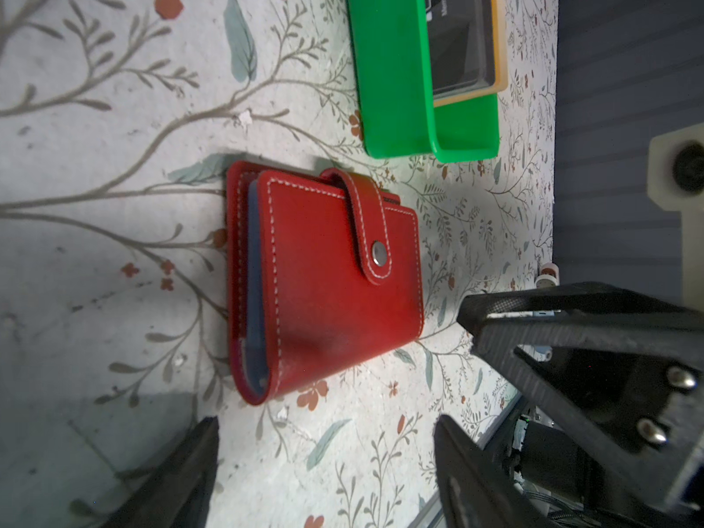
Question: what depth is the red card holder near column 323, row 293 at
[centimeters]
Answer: 10.6 cm

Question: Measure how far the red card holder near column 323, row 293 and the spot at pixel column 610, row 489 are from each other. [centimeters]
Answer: 36.1 cm

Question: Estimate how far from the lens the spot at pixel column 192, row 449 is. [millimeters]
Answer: 74 mm

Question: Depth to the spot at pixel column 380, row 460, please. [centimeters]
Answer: 17.6 cm

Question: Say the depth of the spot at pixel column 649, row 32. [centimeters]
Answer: 53.1 cm

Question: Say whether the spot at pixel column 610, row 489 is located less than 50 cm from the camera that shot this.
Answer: yes

